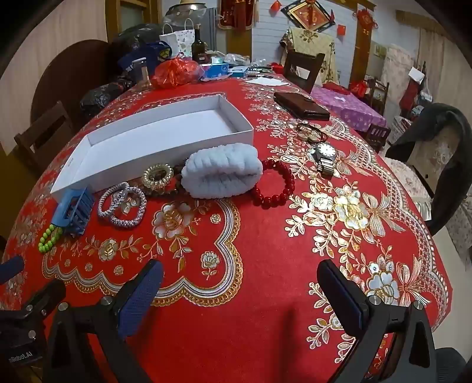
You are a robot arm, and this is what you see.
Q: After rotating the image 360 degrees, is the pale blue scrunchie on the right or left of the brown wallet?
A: left
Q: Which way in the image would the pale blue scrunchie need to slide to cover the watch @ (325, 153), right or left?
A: right
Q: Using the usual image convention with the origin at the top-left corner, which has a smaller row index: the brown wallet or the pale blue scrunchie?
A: the brown wallet
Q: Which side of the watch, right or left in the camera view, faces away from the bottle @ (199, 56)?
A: right
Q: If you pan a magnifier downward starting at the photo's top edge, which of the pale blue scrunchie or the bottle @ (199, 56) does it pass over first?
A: the bottle
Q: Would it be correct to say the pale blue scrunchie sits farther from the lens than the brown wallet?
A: no
